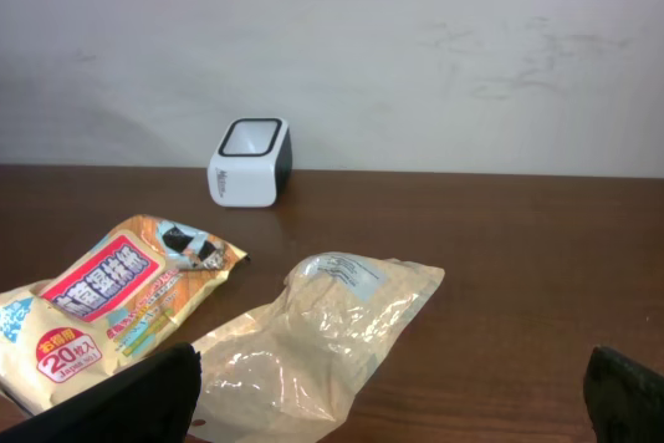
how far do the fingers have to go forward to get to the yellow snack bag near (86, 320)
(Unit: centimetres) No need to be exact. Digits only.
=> 17
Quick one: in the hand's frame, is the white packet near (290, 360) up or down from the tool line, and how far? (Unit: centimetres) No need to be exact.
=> 14 down
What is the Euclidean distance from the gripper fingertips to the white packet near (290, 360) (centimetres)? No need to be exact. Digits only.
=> 21
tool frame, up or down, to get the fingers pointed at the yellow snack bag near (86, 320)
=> down
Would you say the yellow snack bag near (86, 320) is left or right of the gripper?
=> left
